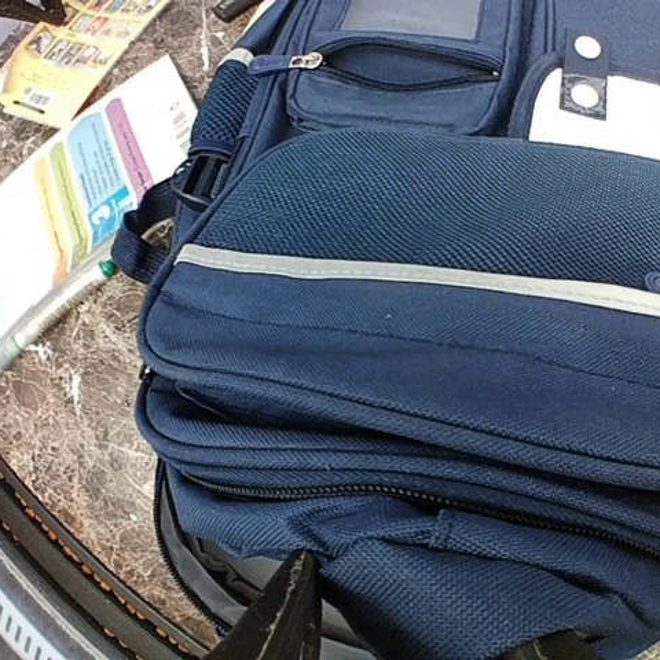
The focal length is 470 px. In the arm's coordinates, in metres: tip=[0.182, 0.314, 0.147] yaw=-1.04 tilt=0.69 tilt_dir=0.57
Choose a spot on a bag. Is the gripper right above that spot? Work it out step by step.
Bag: pixel (491, 319)
Going straight down, the gripper lands at: (400, 570)
Gap right in the picture: about 0.023 m
Gap up in the picture: about 0.059 m
Picture right, in the arm's axes = (cos(yaw), sin(yaw)) = (cos(-1.04), sin(-1.04)) = (0.506, -0.862)
Picture up, in the arm's axes = (-sin(yaw), cos(yaw)) = (0.862, 0.506)
Move = gap right * picture right + gap up * picture up = 0.023 * (0.506, -0.862) + 0.059 * (0.862, 0.506) = (0.062, 0.010) m
Goal = tip + move = (0.182, 0.314) + (0.062, 0.010) = (0.244, 0.324) m
Distance to move = sqrt(0.062^2 + 0.010^2) = 0.063 m
Lined up (within 0.02 m)? 0.063 >= 0.02, so no
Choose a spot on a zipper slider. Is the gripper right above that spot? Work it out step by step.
Zipper slider: pixel (263, 65)
Going straight down, the gripper lands at: (400, 570)
Gap right in the picture: about -0.077 m
Gap up in the picture: about 0.228 m
Picture right, in the arm's axes = (cos(yaw), sin(yaw)) = (cos(-1.04), sin(-1.04)) = (0.506, -0.862)
Picture up, in the arm's axes = (-sin(yaw), cos(yaw)) = (0.862, 0.506)
Move = gap right * picture right + gap up * picture up = -0.077 * (0.506, -0.862) + 0.228 * (0.862, 0.506) = (0.158, 0.182) m
Goal = tip + move = (0.182, 0.314) + (0.158, 0.182) = (0.340, 0.496) m
Distance to move = sqrt(0.158^2 + 0.182^2) = 0.241 m
Lined up (within 0.02 m)? 0.241 >= 0.02, so no
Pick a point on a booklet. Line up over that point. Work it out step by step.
Booklet: pixel (43, 230)
Going straight down, the gripper lands at: (400, 570)
Gap right in the picture: about -0.263 m
Gap up in the picture: about 0.166 m
Picture right, in the arm's axes = (cos(yaw), sin(yaw)) = (cos(-1.04), sin(-1.04)) = (0.506, -0.862)
Picture up, in the arm's axes = (-sin(yaw), cos(yaw)) = (0.862, 0.506)
Move = gap right * picture right + gap up * picture up = -0.263 * (0.506, -0.862) + 0.166 * (0.862, 0.506) = (0.010, 0.311) m
Goal = tip + move = (0.182, 0.314) + (0.010, 0.311) = (0.192, 0.625) m
Distance to move = sqrt(0.010^2 + 0.311^2) = 0.311 m
Lined up before the move (within 0.02 m)? 0.311 >= 0.02, so no
